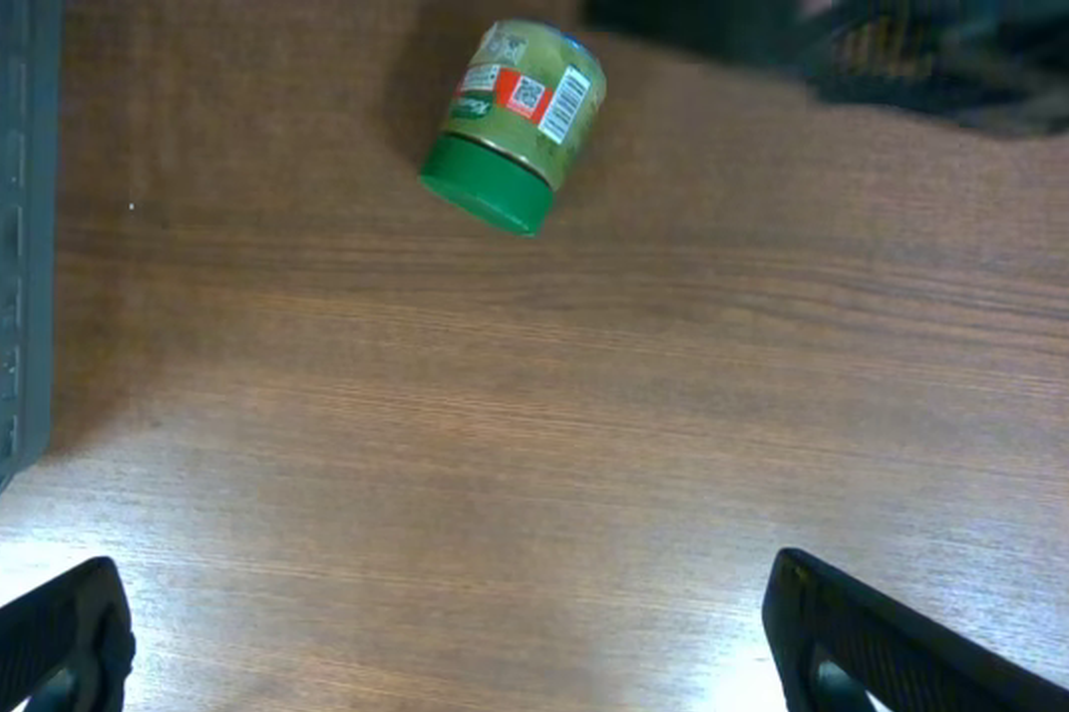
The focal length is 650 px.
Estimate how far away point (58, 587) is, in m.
0.08
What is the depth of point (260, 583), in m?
0.39
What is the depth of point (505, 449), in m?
0.37
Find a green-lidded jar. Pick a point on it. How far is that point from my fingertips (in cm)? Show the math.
Where the fingertips would meet: pixel (445, 590), depth ~ 9.5 cm
Green-lidded jar: pixel (513, 122), depth ~ 29.4 cm
Forward = object depth - fingertip depth = 29.4 - 9.5 = 19.9 cm
Right of the fingertips ~ 2.9 cm
Down from the fingertips ~ -14.2 cm
Straight-line distance = sqrt(forward**2 + right**2 + down**2) = sqrt(19.9**2 + 2.9**2 + (-14.2)**2) = 24.6 cm
